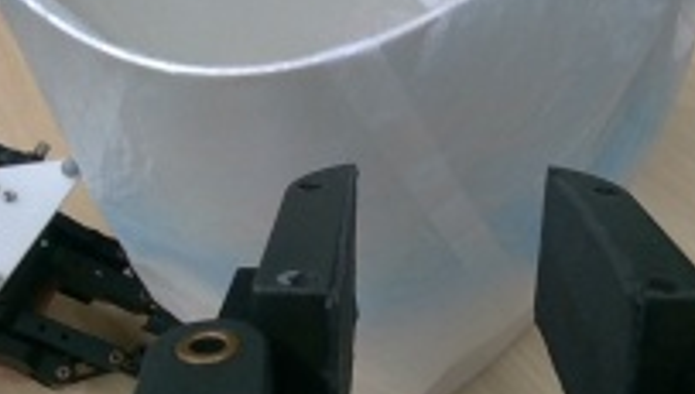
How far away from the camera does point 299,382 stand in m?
0.075

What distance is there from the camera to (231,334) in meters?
0.071

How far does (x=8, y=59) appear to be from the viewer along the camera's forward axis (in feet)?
1.805

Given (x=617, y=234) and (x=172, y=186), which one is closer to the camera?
(x=617, y=234)

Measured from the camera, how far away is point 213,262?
22.0 cm

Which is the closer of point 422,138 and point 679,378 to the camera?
point 679,378

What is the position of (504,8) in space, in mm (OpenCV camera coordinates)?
(35, -42, 163)

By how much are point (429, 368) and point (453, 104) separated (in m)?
0.120

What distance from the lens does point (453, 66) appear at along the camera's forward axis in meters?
0.164

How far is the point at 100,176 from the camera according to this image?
0.223 meters

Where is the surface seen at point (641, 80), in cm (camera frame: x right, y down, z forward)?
(8.2, -3.2, 20.2)

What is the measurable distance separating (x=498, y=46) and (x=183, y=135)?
7.5cm

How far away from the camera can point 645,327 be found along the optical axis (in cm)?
7.1

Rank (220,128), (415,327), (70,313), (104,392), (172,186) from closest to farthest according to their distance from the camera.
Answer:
(220,128), (172,186), (415,327), (104,392), (70,313)

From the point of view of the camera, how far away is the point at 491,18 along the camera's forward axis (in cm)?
16.3

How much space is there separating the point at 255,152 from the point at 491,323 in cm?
12.1

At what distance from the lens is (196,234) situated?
0.211 m

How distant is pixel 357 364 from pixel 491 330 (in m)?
0.049

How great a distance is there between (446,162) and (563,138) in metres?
0.035

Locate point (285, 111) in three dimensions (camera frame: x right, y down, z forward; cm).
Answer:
(-1.3, -1.8, 16.1)

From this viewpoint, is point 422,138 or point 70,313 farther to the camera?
point 70,313

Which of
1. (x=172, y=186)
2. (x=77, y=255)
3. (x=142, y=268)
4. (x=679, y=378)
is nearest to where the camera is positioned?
(x=679, y=378)

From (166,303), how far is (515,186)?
142 mm
